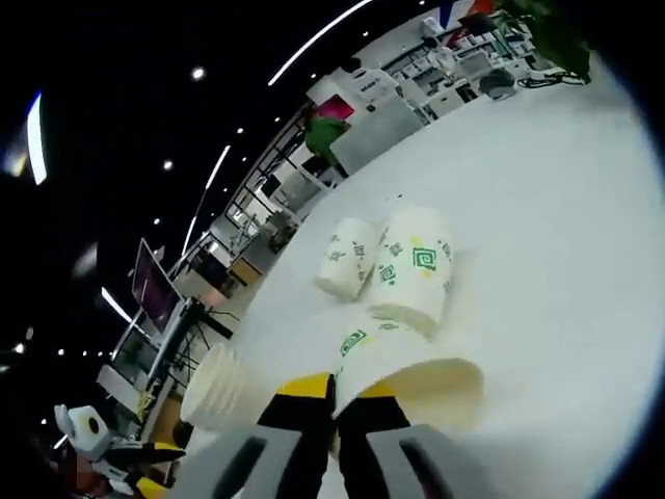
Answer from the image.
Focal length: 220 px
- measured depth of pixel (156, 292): 0.52 metres.
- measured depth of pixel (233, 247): 5.11 metres.
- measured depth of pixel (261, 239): 5.06 metres.
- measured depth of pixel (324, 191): 1.83 metres.
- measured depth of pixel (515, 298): 0.11 metres.
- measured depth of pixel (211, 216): 5.52 metres.
